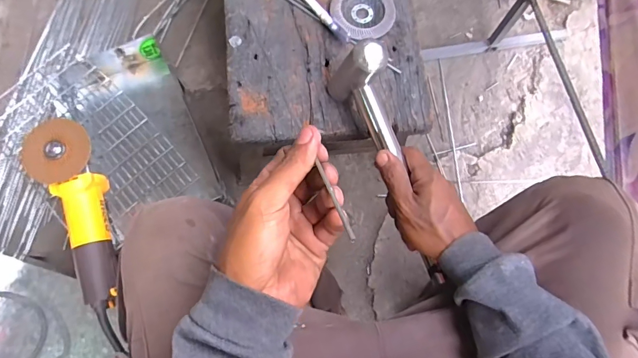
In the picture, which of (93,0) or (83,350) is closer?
(83,350)

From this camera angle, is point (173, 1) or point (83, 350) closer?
point (83, 350)

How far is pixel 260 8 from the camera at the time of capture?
0.500 metres

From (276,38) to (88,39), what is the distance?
0.685 meters

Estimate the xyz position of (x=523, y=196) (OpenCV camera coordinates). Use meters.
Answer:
(0.217, 0.019, 0.422)

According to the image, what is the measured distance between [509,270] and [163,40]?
0.884 metres

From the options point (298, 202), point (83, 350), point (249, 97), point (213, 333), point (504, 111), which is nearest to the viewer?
point (213, 333)

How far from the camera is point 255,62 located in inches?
18.99

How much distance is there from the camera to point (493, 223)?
42.6 centimetres

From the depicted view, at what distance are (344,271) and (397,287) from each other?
0.372 feet

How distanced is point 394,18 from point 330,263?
504 millimetres

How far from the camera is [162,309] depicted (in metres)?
0.351

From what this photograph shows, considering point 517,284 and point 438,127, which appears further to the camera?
point 438,127

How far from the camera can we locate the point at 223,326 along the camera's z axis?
249mm

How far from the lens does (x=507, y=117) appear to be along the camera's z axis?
914mm

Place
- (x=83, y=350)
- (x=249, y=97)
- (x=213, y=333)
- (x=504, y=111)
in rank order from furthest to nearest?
1. (x=504, y=111)
2. (x=83, y=350)
3. (x=249, y=97)
4. (x=213, y=333)

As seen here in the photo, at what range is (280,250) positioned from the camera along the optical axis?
0.259 meters

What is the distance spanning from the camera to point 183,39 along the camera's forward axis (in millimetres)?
933

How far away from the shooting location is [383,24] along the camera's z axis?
49.4 cm

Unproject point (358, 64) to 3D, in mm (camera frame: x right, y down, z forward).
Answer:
(39, -114, 386)

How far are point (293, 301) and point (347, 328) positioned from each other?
130mm

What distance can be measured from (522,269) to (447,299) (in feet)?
0.246

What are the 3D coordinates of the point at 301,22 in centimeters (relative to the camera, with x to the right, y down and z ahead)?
(-2.3, -20.2, 49.9)
